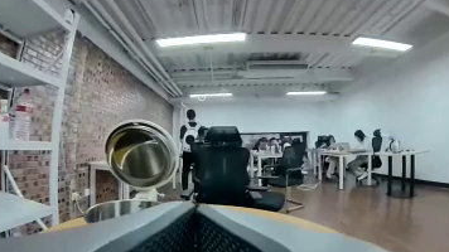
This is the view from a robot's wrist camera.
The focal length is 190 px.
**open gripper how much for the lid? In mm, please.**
Maybe 115 millimetres.

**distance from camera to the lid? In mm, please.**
295 millimetres, roughly.

